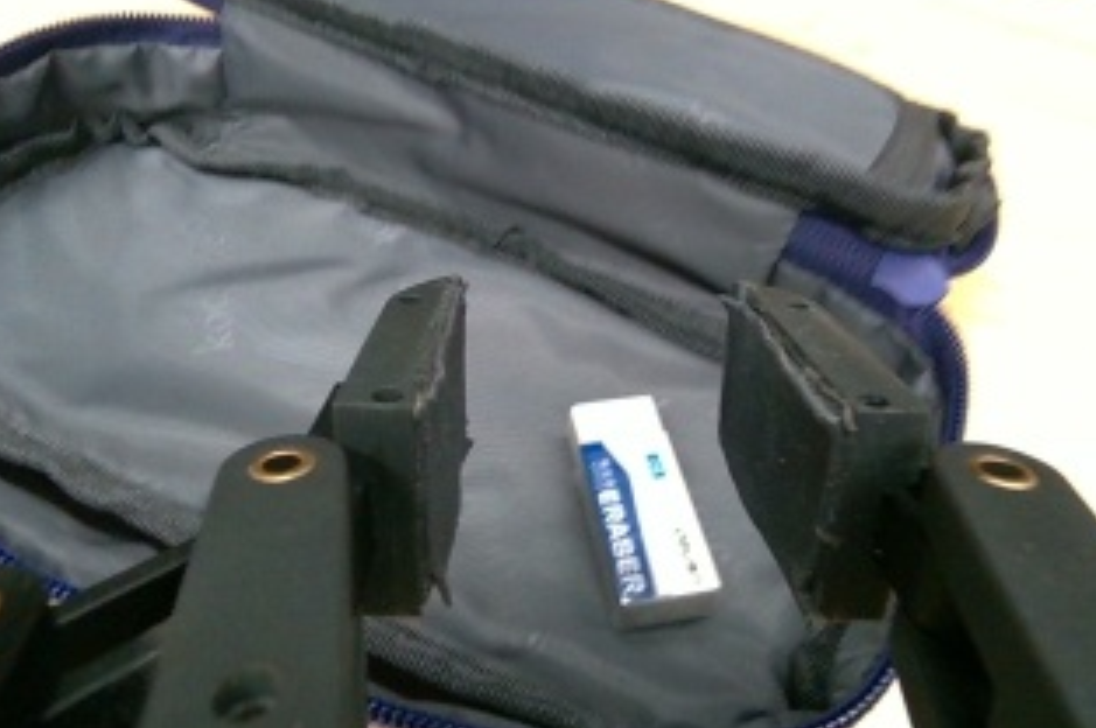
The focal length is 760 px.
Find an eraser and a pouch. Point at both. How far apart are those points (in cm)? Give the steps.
Eraser: at (653, 547), depth: about 13.4 cm
Pouch: at (117, 232), depth: about 18.5 cm
Gap across the image: about 13.7 cm
Depth gap = 18.5 - 13.4 = 5.1 cm
Distance = sqrt(gap across the image^2 + depth gap^2) = sqrt(13.7^2 + 5.1^2) = 14.6 cm
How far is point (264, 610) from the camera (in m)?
0.053
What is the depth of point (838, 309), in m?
0.154
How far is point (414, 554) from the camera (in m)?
0.074
